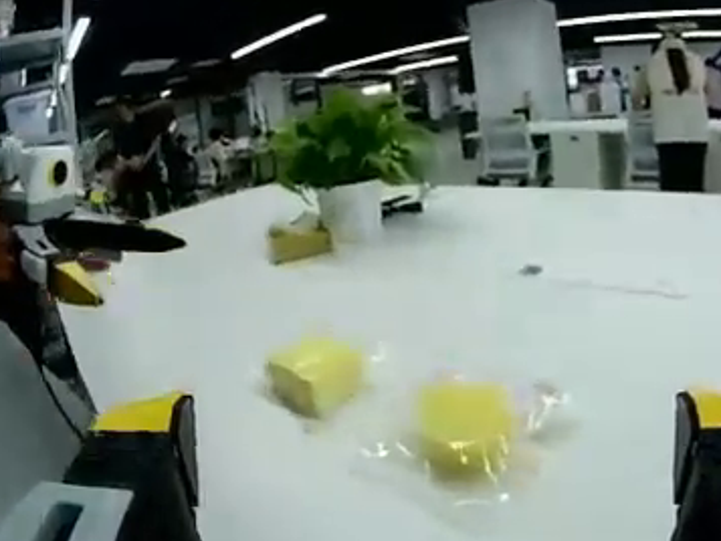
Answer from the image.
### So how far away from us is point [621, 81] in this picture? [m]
4.43 m

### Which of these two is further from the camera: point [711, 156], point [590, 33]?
point [590, 33]

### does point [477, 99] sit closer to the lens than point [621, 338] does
no

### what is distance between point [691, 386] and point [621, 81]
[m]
5.75 m

